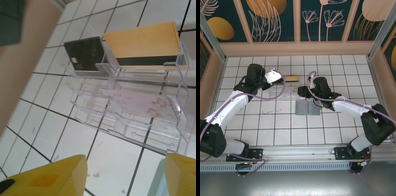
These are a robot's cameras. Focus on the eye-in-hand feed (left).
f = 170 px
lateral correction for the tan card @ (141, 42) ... right
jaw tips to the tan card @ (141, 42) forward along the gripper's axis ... 11.1 centimeters
